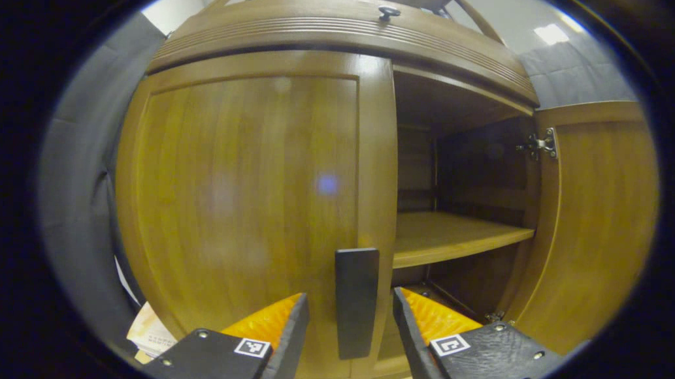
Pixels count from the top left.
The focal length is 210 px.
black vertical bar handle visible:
Yes
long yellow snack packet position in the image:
Not in frame
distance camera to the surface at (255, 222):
0.157 m
